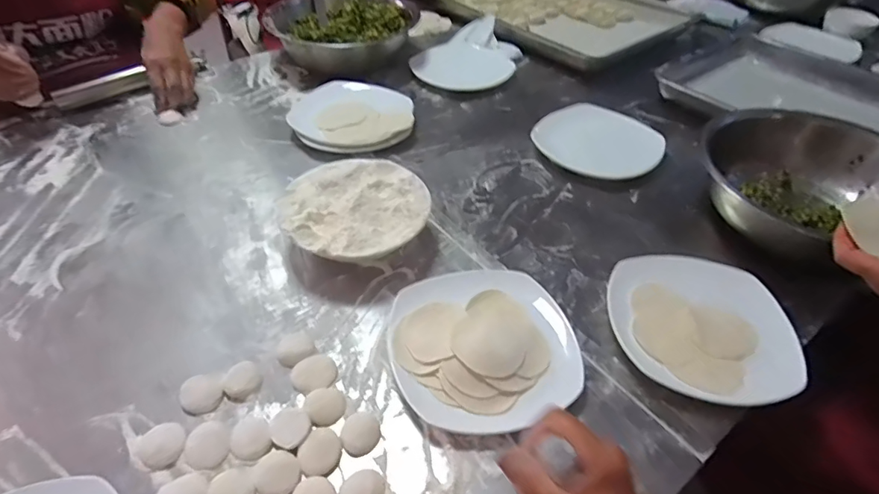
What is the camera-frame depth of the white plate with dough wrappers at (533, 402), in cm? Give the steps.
Edge pixels: (387, 352), (581, 352)
True size across the line of sight ≈ 19.0 cm
Size in the image = 581 − 387 = 194 px
Focal length ≈ 490 px
Distance from the camera = focal length × true size ÷ size in the image = 490 × 19.0 ÷ 194 = 48.0 cm
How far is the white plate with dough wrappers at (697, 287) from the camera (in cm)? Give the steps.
Edge pixels: (607, 307), (805, 356)
True size across the line of sight ≈ 21.4 cm
Size in the image = √((805 − 607)² + (356 − 307)²) = 204 px
Distance from the camera = focal length × true size ÷ size in the image = 490 × 21.4 ÷ 204 = 51.4 cm
